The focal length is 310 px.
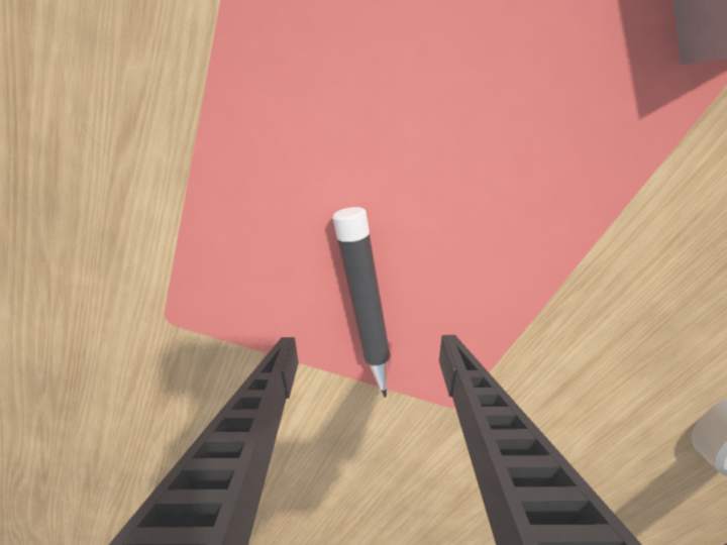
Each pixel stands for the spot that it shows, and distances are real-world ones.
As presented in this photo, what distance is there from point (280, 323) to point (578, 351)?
7.53 inches

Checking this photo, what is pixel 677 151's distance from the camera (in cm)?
14.8

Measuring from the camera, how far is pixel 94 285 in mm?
172

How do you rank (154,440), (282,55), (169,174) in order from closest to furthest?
(282,55), (169,174), (154,440)

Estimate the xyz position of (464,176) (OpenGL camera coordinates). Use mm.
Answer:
(48, 46, -149)

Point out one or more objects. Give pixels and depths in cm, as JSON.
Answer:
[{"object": "marker", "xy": [364, 290], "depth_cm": 15.8}]

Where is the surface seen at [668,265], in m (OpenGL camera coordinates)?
(0.172, 0.004, -0.176)

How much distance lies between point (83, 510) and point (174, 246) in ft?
0.940

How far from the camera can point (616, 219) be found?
6.41 inches

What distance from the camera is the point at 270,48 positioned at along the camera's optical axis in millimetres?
124

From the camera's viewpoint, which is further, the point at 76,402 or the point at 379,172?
the point at 76,402

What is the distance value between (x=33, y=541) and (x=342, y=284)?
1.334 feet

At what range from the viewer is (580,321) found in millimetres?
193

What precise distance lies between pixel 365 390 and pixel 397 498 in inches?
5.42

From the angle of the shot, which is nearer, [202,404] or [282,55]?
[282,55]

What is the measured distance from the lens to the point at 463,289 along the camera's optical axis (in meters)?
0.178

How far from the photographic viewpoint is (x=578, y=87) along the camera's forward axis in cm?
13.3

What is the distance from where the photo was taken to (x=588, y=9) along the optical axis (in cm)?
12.1
